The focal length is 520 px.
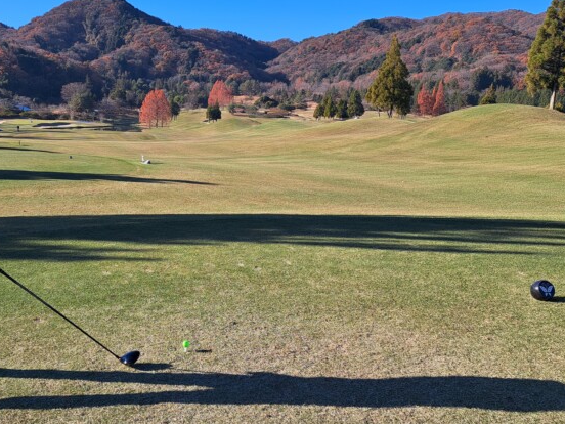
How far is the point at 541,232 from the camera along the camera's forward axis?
44.7 feet

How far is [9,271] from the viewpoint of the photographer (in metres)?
8.13

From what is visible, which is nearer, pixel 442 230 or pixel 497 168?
pixel 442 230

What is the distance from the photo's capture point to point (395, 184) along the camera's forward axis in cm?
3119

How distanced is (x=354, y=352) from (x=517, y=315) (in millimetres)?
2532

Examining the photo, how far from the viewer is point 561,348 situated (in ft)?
19.5

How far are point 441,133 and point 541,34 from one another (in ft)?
74.5

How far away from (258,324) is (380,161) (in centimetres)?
4228

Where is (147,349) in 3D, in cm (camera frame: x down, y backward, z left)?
(154, -558, 151)

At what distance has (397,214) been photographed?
19.3m

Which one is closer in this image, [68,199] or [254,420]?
[254,420]

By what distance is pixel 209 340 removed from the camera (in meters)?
5.89

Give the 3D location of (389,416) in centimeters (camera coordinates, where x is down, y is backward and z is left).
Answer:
(173, -443, -89)

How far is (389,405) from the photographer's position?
462 centimetres

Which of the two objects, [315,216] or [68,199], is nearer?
[315,216]

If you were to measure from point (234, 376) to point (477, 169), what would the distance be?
35460 millimetres

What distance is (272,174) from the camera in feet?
115

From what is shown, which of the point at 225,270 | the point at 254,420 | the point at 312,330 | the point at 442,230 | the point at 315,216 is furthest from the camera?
the point at 315,216

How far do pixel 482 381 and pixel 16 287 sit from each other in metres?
6.25

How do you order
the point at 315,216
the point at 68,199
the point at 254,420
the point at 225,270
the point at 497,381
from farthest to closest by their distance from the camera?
the point at 68,199 > the point at 315,216 > the point at 225,270 > the point at 497,381 > the point at 254,420

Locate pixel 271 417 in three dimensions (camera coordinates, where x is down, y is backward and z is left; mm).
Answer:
(1746, -4330, 97)

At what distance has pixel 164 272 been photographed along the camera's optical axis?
8446 mm

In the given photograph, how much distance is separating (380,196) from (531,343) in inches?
808
